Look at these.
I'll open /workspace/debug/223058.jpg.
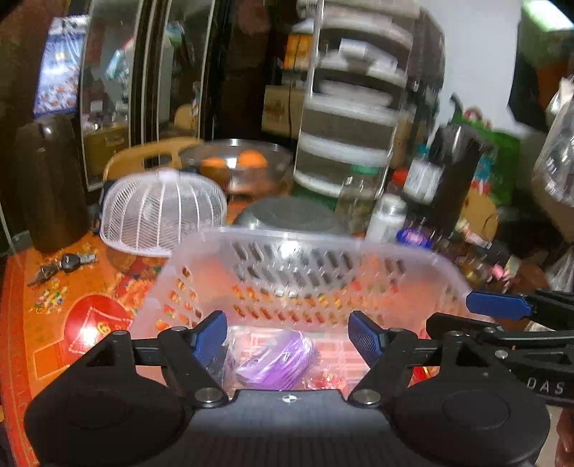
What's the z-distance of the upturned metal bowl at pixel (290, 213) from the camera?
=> 17.7 inches
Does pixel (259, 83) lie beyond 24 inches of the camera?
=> yes
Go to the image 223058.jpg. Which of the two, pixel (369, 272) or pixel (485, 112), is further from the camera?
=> pixel (485, 112)
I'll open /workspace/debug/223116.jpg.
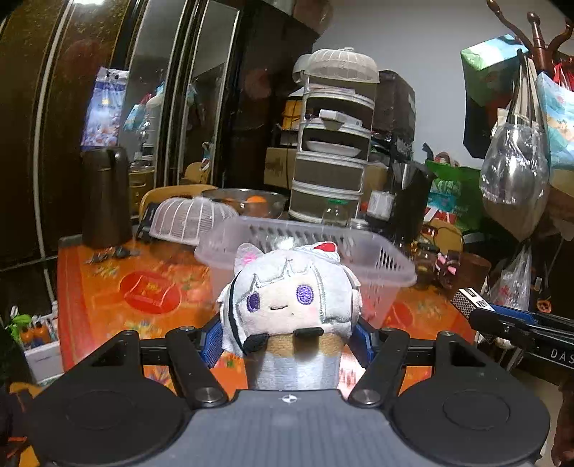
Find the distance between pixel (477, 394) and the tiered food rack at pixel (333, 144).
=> 31.1 inches
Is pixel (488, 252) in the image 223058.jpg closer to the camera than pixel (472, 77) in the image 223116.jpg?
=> yes
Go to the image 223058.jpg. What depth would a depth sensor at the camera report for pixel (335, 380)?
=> 10.3 inches
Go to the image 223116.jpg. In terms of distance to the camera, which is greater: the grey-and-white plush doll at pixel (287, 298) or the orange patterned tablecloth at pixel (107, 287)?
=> the orange patterned tablecloth
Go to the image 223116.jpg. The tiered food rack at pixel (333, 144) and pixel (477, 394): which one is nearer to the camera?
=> pixel (477, 394)
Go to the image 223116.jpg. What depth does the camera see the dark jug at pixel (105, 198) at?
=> 21.5 inches
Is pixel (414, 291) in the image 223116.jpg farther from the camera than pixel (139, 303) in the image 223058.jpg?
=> yes
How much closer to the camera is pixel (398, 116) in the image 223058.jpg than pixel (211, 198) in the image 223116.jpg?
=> 14.8 inches
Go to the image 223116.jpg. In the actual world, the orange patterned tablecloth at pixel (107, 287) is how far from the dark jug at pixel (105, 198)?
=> 10.5 inches
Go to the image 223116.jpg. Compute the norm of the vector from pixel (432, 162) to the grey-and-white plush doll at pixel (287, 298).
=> 53.8 inches
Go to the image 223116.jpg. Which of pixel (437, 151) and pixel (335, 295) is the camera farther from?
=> pixel (437, 151)
